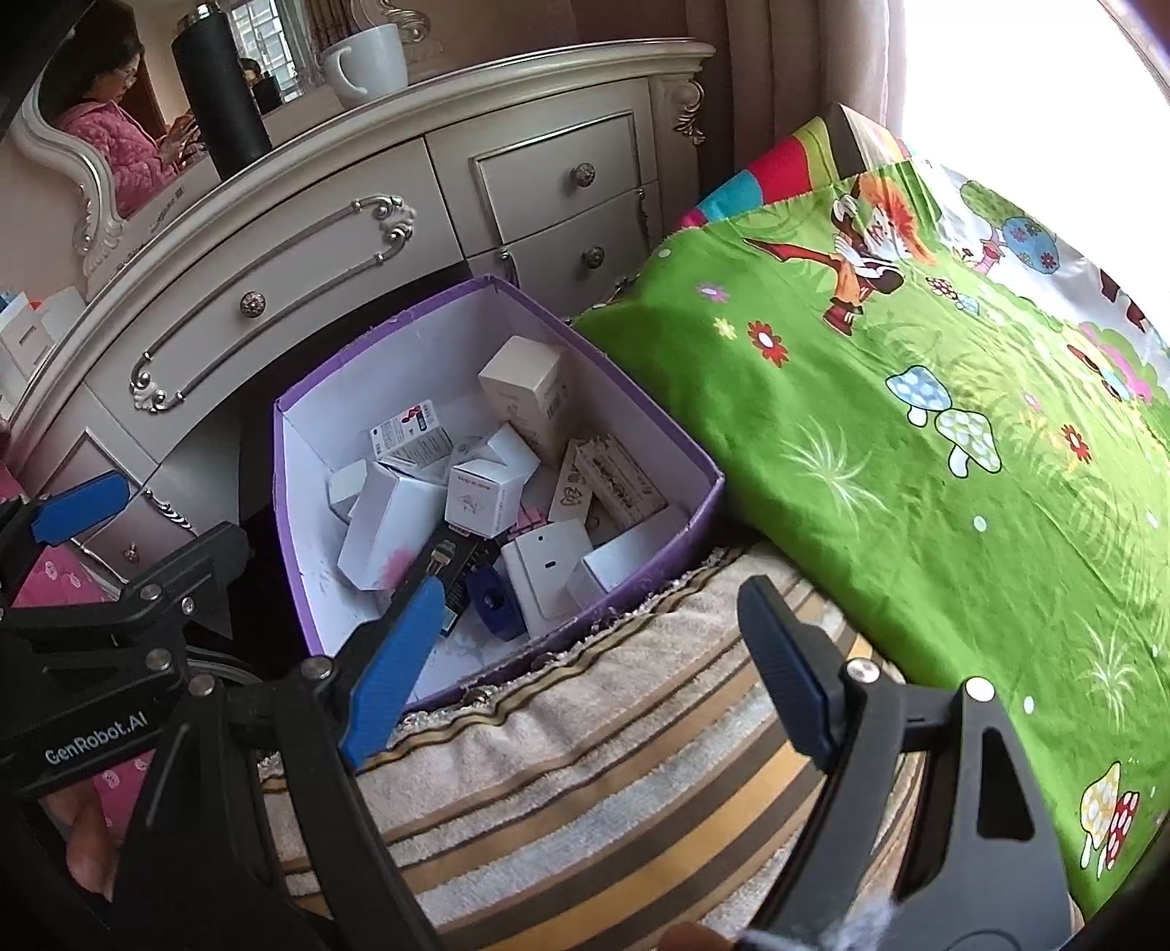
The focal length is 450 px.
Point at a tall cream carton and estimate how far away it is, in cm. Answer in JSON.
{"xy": [531, 392], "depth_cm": 31.0}
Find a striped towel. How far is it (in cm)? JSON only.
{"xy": [586, 791], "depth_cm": 10.9}
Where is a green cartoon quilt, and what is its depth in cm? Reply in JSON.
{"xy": [915, 410], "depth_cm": 23.7}
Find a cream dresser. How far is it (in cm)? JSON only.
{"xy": [293, 242], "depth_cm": 32.6}
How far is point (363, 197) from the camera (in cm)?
33.8
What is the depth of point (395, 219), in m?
0.370
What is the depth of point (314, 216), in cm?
32.2
